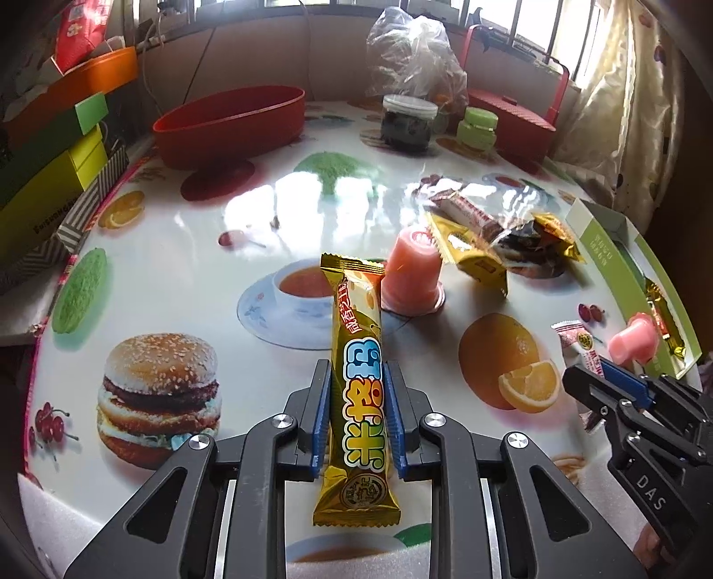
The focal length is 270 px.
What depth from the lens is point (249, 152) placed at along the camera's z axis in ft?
0.859

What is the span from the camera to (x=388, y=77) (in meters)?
0.323

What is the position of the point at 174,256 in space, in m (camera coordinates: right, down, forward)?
(-0.138, -0.033, 0.176)

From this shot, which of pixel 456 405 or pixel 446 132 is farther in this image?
pixel 446 132

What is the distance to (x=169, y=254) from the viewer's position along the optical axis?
177 millimetres

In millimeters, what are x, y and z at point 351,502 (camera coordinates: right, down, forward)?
(-1, 75, 81)

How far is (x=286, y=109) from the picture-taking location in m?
0.254

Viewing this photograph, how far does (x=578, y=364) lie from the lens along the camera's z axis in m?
0.116

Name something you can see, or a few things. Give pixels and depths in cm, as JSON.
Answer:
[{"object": "long gold snack bar", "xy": [357, 392], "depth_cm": 10.1}, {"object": "counter", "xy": [187, 231], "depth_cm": 19.2}]

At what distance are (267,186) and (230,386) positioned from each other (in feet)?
0.603

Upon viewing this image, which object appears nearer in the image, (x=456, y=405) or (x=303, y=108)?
(x=456, y=405)

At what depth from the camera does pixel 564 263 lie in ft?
0.689

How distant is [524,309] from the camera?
0.173 m

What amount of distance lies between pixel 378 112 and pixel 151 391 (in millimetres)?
500

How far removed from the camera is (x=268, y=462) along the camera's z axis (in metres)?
0.060

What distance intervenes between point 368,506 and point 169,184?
13.17 inches

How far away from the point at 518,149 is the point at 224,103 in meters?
0.506

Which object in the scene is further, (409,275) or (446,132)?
(446,132)
